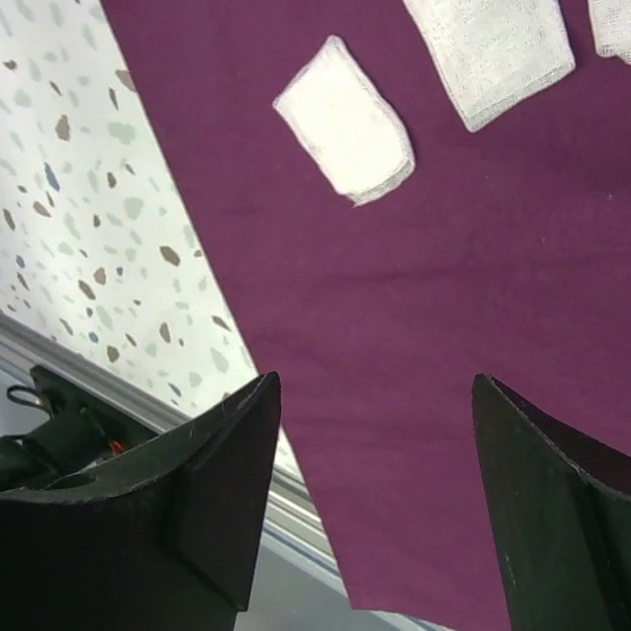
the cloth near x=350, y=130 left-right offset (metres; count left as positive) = +0.013
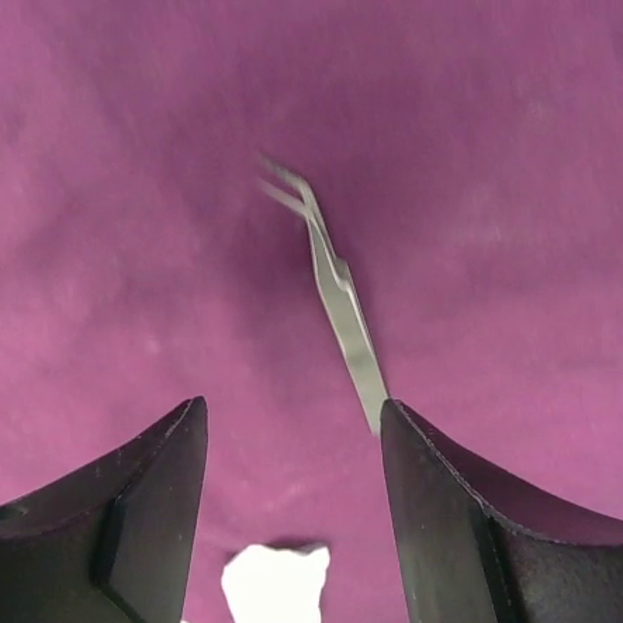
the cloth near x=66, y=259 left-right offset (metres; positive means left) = +0.059
